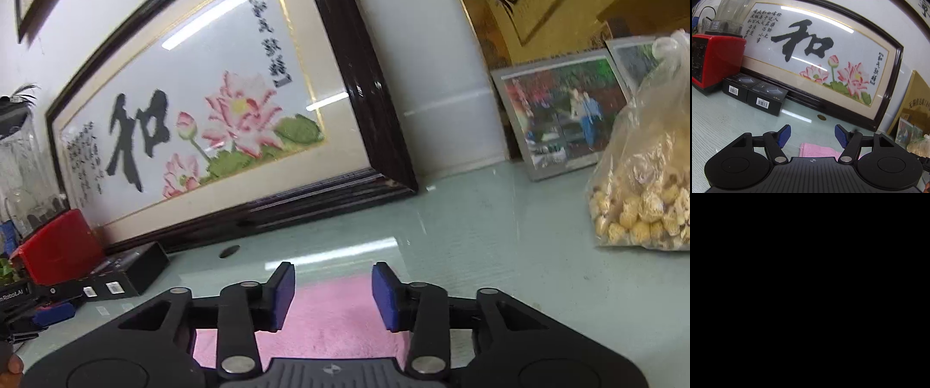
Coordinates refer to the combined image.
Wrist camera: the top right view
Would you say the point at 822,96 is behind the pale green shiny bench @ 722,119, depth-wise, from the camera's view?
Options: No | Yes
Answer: Yes
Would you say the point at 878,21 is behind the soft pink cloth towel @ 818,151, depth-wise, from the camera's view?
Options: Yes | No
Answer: Yes
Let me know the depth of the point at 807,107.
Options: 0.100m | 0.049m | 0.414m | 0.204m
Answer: 0.414m
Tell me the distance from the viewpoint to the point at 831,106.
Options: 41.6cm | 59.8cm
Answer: 41.6cm
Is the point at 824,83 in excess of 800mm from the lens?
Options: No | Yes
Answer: No
